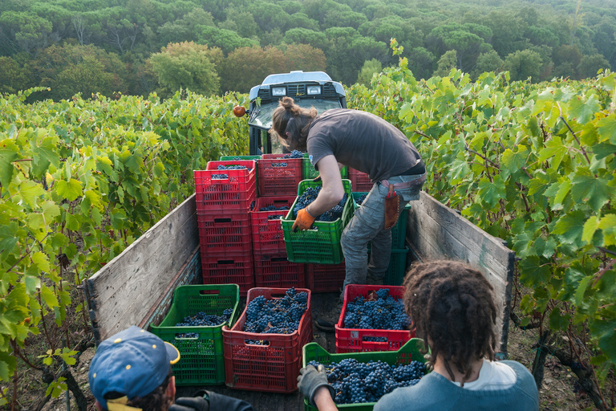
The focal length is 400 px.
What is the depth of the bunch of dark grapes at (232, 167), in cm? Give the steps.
Endpoints: (216, 168), (248, 167)
Actual span ≈ 34.1 cm
Span in pixels = √((248 − 216)² + (168 − 167)²) = 32 px
Depth = focal length × actual span ÷ span in pixels = 400 × 34.1 ÷ 32 = 426.2 cm
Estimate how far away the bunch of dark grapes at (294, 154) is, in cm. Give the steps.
Endpoints: (284, 154), (303, 154)
Actual span ≈ 23.6 cm
Span in pixels = 303 − 284 = 19 px
Depth = focal length × actual span ÷ span in pixels = 400 × 23.6 ÷ 19 = 496.8 cm
